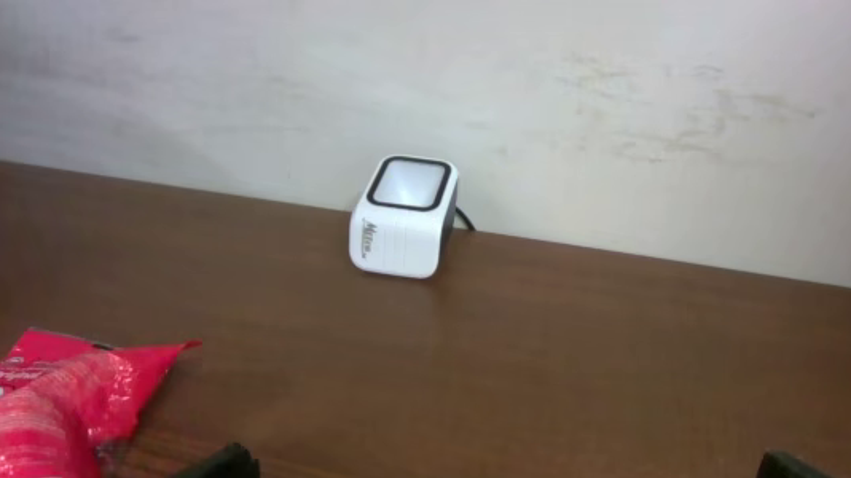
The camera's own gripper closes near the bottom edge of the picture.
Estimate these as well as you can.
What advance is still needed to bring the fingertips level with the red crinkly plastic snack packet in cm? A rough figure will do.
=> 16
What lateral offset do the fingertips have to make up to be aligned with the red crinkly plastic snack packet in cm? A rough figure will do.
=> 24 left
